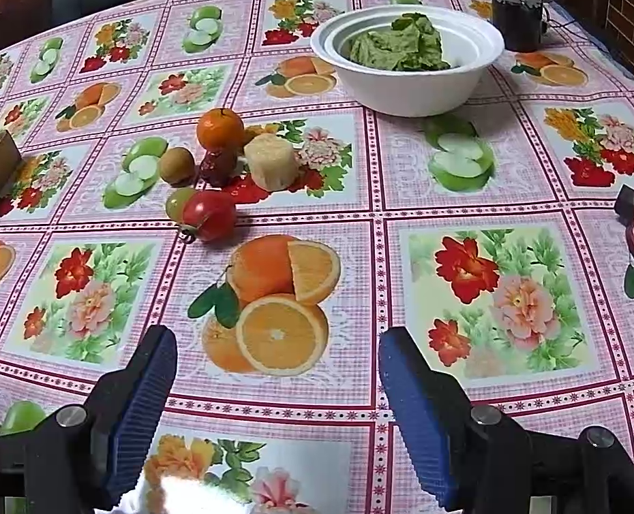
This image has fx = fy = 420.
Q1. Straight-line distance, the spot at pixel <440, 475> to the table at pixel <503, 193>?
1: 22 centimetres
2: 14 centimetres
A1. 1: 22 centimetres

Q2. Depth of the spot at pixel <440, 475> from the viewer?
1: 27 centimetres
2: 7 centimetres
3: 14 centimetres
A2. 2: 7 centimetres

Q3. Taking depth into account, what's the distance between the spot at pixel <185, 461> and the spot at pixel <445, 288>?
1: 9 centimetres
2: 25 centimetres
3: 15 centimetres
4: 42 centimetres
A3. 3: 15 centimetres

